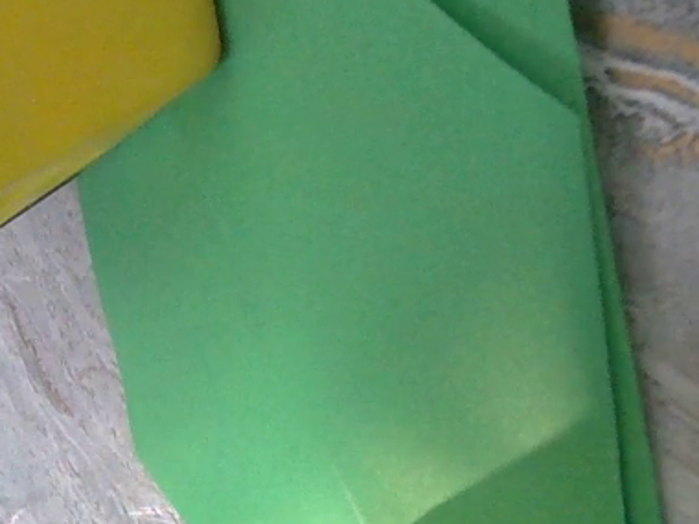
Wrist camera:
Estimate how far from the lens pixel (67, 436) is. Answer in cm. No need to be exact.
16 centimetres
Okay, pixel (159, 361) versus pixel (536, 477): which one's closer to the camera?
pixel (536, 477)
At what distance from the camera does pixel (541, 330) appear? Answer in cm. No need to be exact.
6 centimetres
